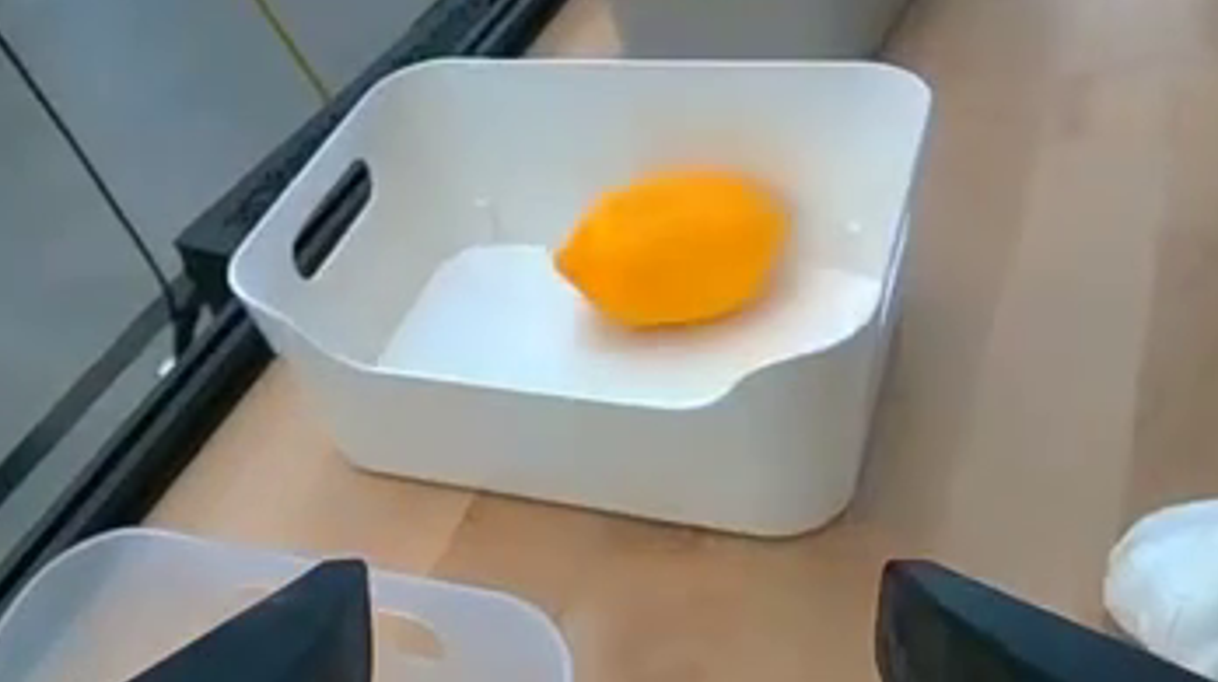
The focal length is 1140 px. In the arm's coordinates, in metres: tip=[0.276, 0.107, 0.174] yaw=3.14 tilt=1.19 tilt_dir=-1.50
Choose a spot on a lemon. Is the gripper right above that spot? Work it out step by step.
Lemon: at (673, 246)
Where the gripper would land: below the picture
Offset right in the picture ~ 0.014 m
Offset up in the picture ~ 0.254 m
Picture right, in the arm's axes = (cos(yaw), sin(yaw)) = (cos(3.14), sin(3.14)) = (-1.000, 0.002)
Picture up, in the arm's axes = (-sin(yaw), cos(yaw)) = (-0.002, -1.000)
Move = offset right * picture right + offset up * picture up = 0.014 * (-1.000, 0.002) + 0.254 * (-0.002, -1.000) = (-0.015, -0.254) m
Goal = tip + move = (0.276, 0.107) + (-0.015, -0.254) = (0.261, -0.147) m
Length of the move = sqrt((-0.015)**2 + (-0.254)**2) = 0.254 m
Lined up (within 0.02 m)? 0.254 >= 0.02, so no
